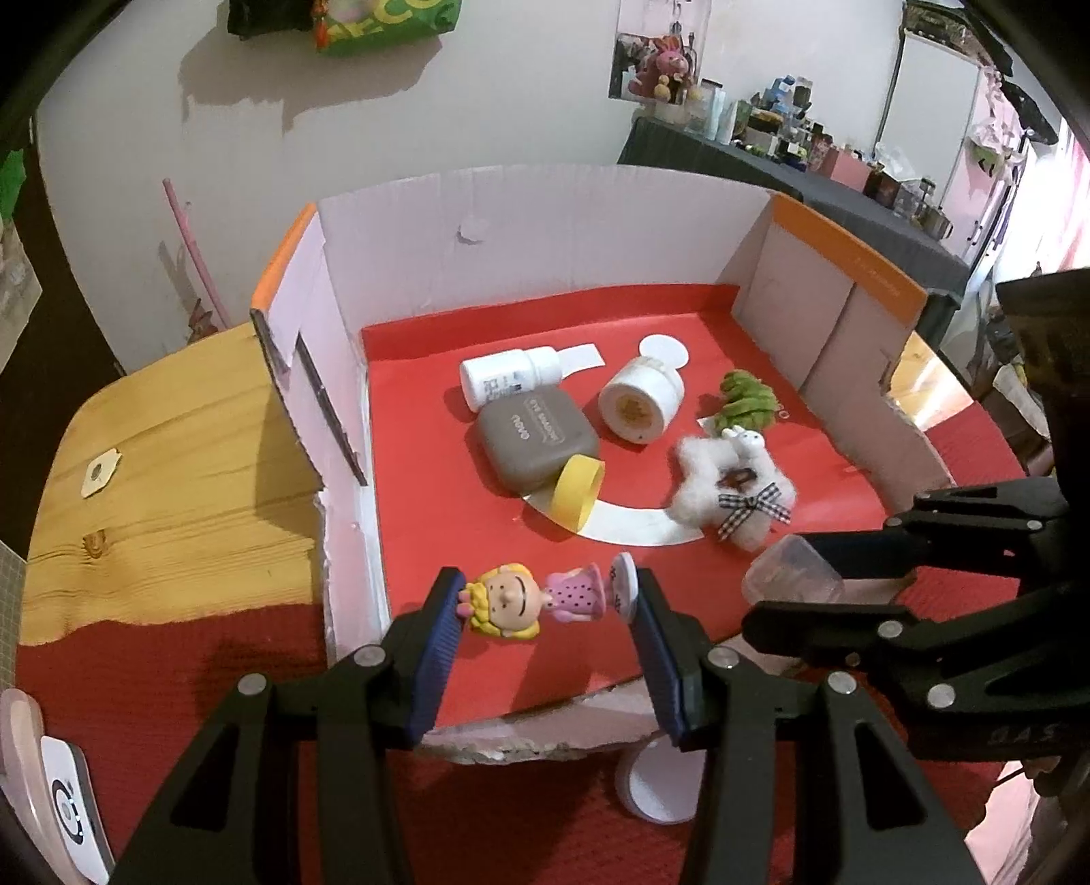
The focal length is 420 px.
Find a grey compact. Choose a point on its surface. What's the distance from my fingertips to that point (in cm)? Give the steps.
Where the fingertips would meet: at (545, 580), depth: about 13.1 cm
Grey compact: at (531, 431), depth: about 18.4 cm
Ahead = object depth - fingertip depth = 18.4 - 13.1 = 5.3 cm
Right of the fingertips: about -0.6 cm
Down from the fingertips: about -5.2 cm
Straight-line distance = sqrt(ahead^2 + right^2 + down^2) = sqrt(5.3^2 + (-0.6)^2 + (-5.2)^2) = 7.4 cm
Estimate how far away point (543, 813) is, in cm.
11.3
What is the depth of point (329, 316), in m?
0.165
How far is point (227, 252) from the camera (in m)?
0.818
